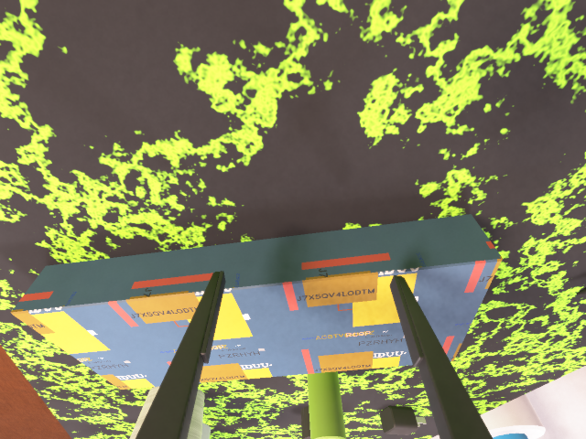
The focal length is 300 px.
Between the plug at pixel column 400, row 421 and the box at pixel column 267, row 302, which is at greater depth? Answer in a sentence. The plug is further away.
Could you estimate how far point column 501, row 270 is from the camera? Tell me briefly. Approximately 19.1 centimetres.
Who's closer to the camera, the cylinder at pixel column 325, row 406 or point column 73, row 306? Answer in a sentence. Point column 73, row 306 is in front.
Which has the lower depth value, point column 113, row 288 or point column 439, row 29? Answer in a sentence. Point column 439, row 29 is the nearer one.
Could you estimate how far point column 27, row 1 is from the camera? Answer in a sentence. The camera is 9.5 centimetres from point column 27, row 1.
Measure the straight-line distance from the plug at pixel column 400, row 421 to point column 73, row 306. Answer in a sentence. It comes to 35.7 centimetres.
